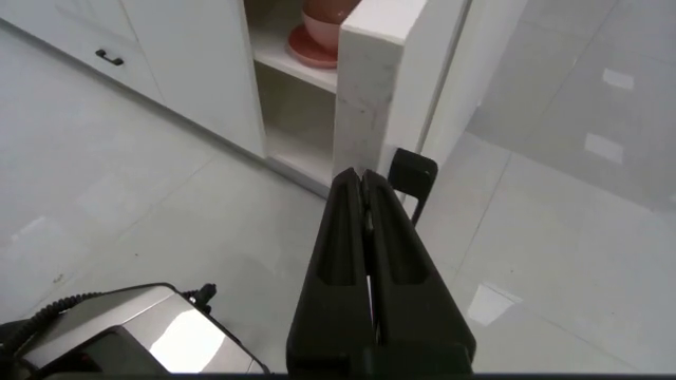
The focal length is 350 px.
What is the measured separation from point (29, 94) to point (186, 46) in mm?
899

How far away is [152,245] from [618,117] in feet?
4.177

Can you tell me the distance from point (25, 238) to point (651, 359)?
4.910ft

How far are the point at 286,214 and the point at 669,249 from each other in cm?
99.7

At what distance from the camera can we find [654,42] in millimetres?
809

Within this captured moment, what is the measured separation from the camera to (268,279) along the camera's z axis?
0.828m

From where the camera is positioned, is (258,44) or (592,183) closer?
(258,44)

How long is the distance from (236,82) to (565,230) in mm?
916

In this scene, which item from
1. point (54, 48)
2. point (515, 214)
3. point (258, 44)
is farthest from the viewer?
point (54, 48)

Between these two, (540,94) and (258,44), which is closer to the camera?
(258,44)

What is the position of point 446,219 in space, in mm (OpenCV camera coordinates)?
(296, 70, 934)

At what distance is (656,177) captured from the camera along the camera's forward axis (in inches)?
37.41

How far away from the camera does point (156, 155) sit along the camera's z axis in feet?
3.481

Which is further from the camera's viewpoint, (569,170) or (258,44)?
(569,170)

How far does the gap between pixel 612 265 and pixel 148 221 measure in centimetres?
120.2

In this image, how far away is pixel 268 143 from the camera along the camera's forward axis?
3.050 feet

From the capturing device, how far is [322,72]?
0.658 metres

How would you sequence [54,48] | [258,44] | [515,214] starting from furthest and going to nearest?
[54,48], [515,214], [258,44]

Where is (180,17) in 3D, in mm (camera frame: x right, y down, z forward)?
(-338, -379, 732)

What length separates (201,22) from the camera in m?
0.700

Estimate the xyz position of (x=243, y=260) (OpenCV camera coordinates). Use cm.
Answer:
(-23.2, 16.7, 85.6)

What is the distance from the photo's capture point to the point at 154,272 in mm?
825

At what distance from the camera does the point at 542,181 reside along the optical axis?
3.317 feet
